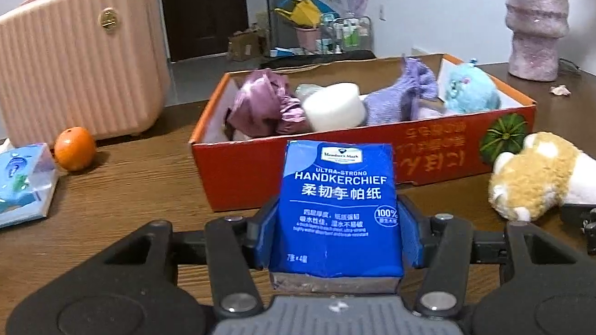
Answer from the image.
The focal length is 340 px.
- The red cardboard box @ (447, 148) is the goal; which way does the blue tissue pack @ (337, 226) move relative to the camera: farther or closer?
- Farther
- Is the blue tissue pack less than 8 centimetres in width?
- Yes
- Thinking about the blue tissue pack, would the purple satin cloth @ (264, 109) need to go farther away from the camera or closer to the camera to end up in the same spot?
- Closer
- Answer farther or closer: relative to the camera, which way must the blue tissue pack move to reach the light blue plush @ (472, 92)?
- Farther
- Someone wants to drag the blue tissue pack to the red cardboard box @ (447, 148). Do they drag it right or left in the picture?
- Right
- If the light blue plush were slid to the red cardboard box @ (447, 148), which way would it move in the image, down or up?
- Down
- Against the blue tissue pack, is the light blue plush positioned right or left in this shot?
- Right
- Which side of the image would the red cardboard box @ (447, 148) move toward on its way to the purple satin cloth @ (264, 109), the left or the right?
- Left
